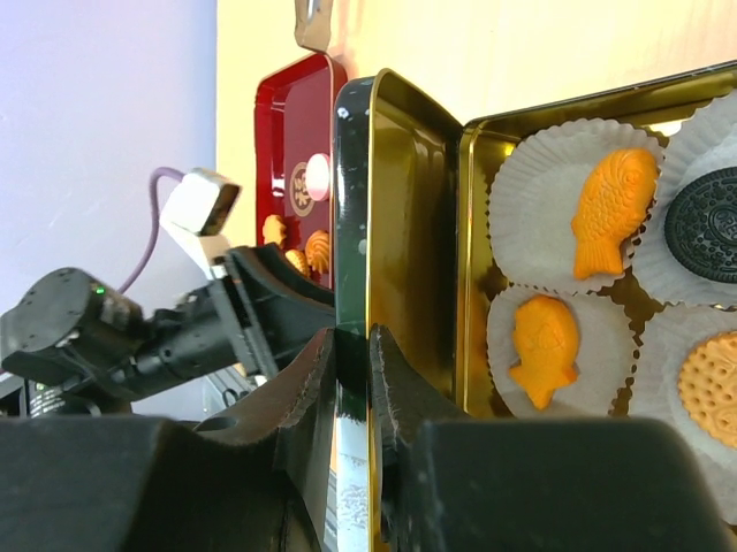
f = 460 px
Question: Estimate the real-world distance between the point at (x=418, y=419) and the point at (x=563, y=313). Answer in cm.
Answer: 19.6 cm

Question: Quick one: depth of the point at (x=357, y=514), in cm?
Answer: 15.1 cm

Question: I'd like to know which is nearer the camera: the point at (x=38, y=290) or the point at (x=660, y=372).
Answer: the point at (x=660, y=372)

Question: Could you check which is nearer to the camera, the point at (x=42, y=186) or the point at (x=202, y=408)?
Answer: the point at (x=42, y=186)

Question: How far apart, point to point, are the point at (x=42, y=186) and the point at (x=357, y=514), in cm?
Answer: 67.7 cm

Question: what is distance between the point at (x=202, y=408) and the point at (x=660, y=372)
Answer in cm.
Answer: 80.4 cm

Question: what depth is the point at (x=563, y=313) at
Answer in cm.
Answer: 24.6 cm

